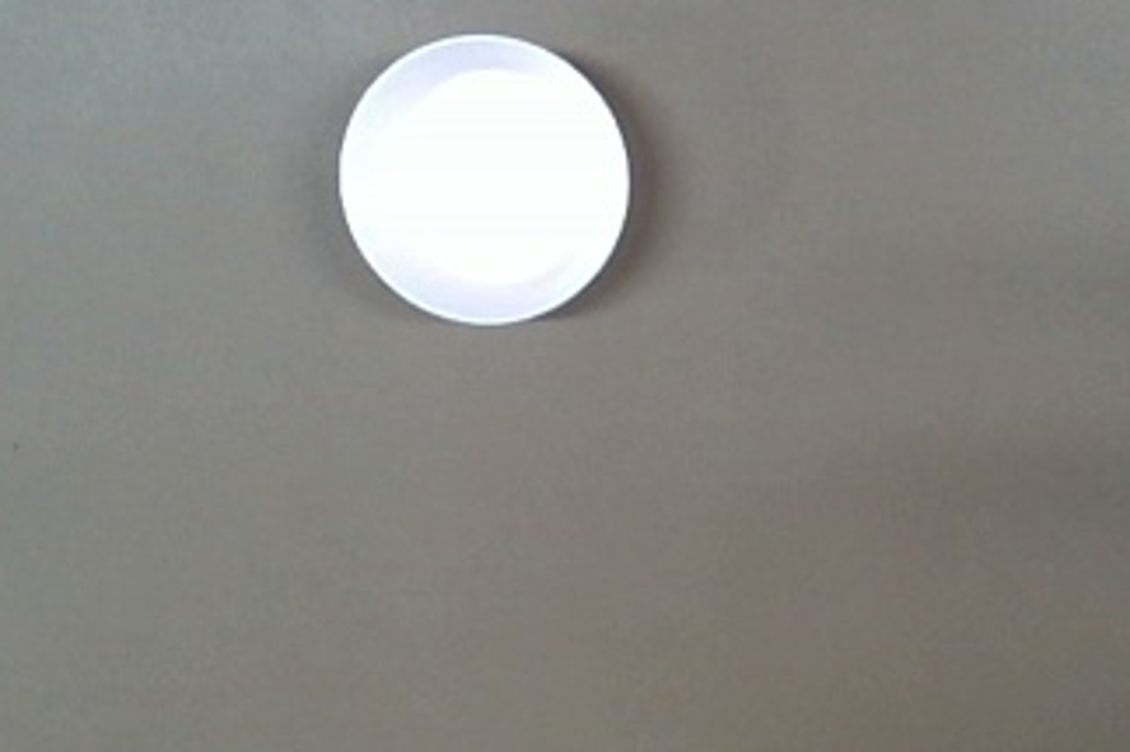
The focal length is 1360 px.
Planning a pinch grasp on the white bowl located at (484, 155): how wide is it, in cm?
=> 12.1 centimetres
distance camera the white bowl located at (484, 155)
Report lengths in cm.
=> 59.7 centimetres
